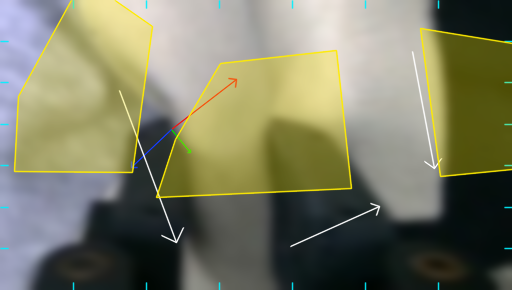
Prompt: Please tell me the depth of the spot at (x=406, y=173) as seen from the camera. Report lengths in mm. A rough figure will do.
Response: About 106 mm

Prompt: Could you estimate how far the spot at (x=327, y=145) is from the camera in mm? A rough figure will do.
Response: About 93 mm

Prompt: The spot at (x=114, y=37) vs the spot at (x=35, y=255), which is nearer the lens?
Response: The spot at (x=114, y=37)

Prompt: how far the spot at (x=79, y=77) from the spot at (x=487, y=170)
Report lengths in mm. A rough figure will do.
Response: About 87 mm

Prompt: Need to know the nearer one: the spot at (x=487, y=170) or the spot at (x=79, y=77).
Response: The spot at (x=79, y=77)

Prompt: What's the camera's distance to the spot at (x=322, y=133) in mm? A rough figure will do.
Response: About 97 mm

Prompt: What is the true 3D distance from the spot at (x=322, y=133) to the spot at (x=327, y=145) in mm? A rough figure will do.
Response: About 4 mm

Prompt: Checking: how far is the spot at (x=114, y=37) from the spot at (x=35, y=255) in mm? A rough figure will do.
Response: About 51 mm

